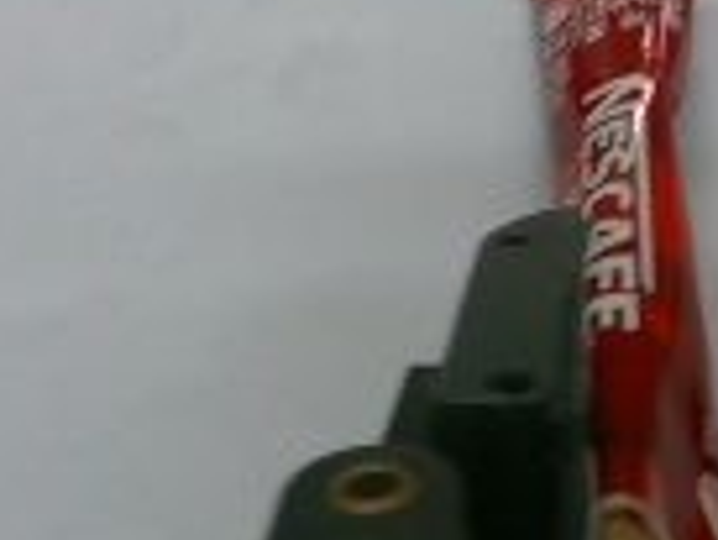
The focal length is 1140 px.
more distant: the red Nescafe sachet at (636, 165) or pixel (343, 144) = pixel (343, 144)
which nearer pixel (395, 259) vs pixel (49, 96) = pixel (395, 259)
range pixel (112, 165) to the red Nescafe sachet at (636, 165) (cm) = 7.3
